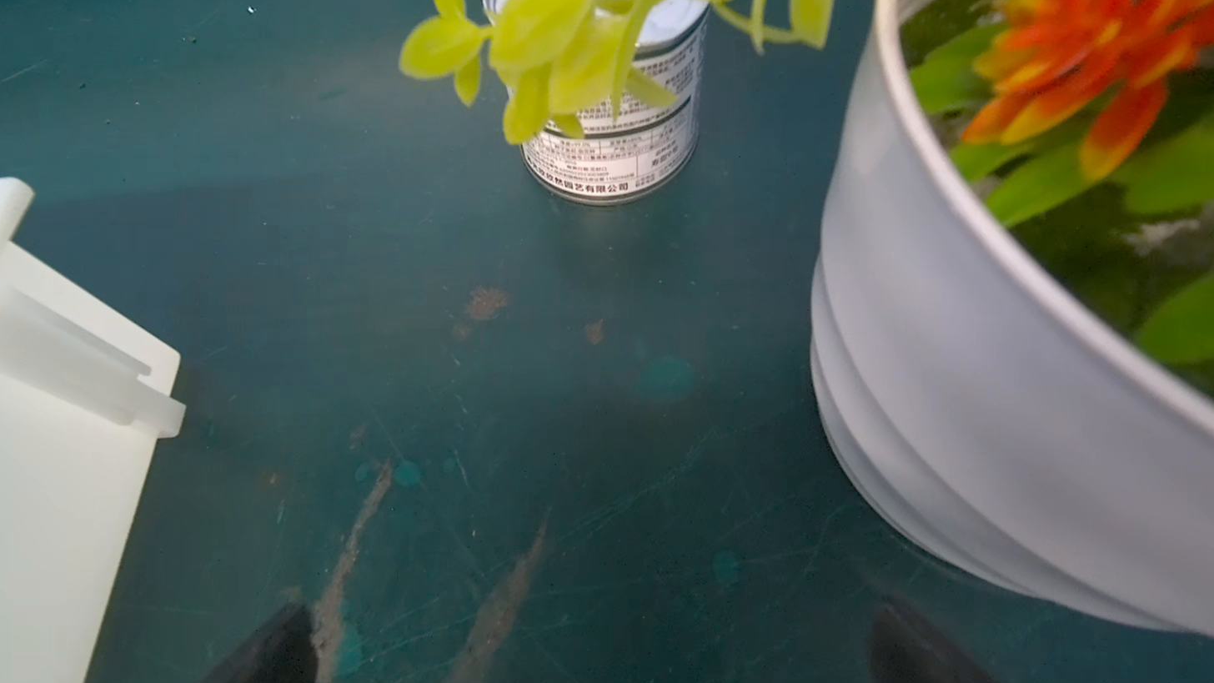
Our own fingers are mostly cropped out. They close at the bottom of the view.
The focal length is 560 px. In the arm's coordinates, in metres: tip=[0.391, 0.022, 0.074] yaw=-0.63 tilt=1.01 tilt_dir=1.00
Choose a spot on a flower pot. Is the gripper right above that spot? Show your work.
Flower pot: at (987, 459)
Going straight down, the gripper lands at: (593, 650)
Error right in the image ≈ 0.064 m
Error up in the image ≈ 0.021 m
Image right, in the arm's axes = (cos(yaw), sin(yaw)) = (cos(-0.63), sin(-0.63)) = (0.808, -0.589)
Image up, in the arm's axes = (-sin(yaw), cos(yaw)) = (0.589, 0.808)
Move = error right × image right + error up × image up = 0.064 × (0.808, -0.589) + 0.021 × (0.589, 0.808) = (0.064, -0.021) m
New position = tip + move = (0.391, 0.022) + (0.064, -0.021) = (0.455, 0.001) m
Length of the move = √(0.064² + (-0.021)²) = 0.067 m
Lined up (within 0.02 m)? 0.067 ≥ 0.02, so no
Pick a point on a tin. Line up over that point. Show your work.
Tin: at (605, 138)
Going straight down, the gripper lands at: (593, 650)
Error right in the image ≈ 0.010 m
Error up in the image ≈ 0.144 m
Image right, in the arm's axes = (cos(yaw), sin(yaw)) = (cos(-0.63), sin(-0.63)) = (0.808, -0.589)
Image up, in the arm's axes = (-sin(yaw), cos(yaw)) = (0.589, 0.808)
Move = error right × image right + error up × image up = 0.010 × (0.808, -0.589) + 0.144 × (0.589, 0.808) = (0.093, 0.110) m
New position = tip + move = (0.391, 0.022) + (0.093, 0.110) = (0.484, 0.132) m
Length of the move = √(0.093² + 0.110²) = 0.144 m
Lined up before the move (within 0.02 m)? 0.144 ≥ 0.02, so no
